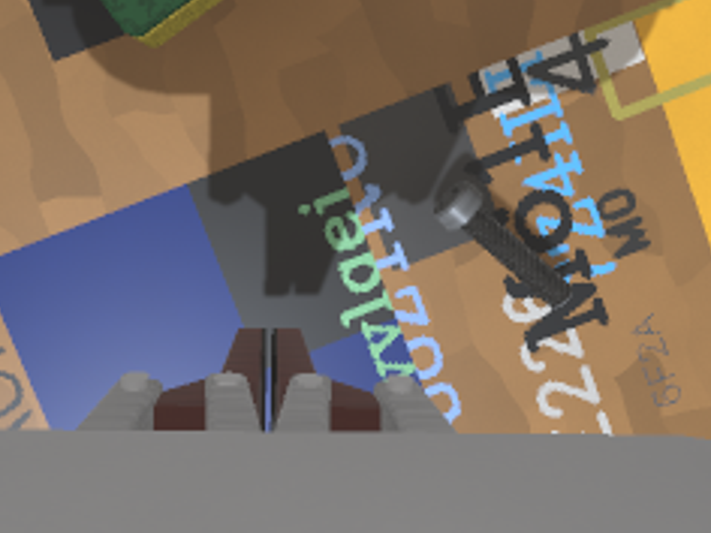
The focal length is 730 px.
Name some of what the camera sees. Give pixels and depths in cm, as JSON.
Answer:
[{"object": "bolt", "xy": [501, 242], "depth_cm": 18.4}]

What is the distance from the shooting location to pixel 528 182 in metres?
0.192

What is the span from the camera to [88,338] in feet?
0.605

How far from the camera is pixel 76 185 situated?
176 mm

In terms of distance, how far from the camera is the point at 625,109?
19.1 centimetres

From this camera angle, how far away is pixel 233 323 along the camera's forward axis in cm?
18.9
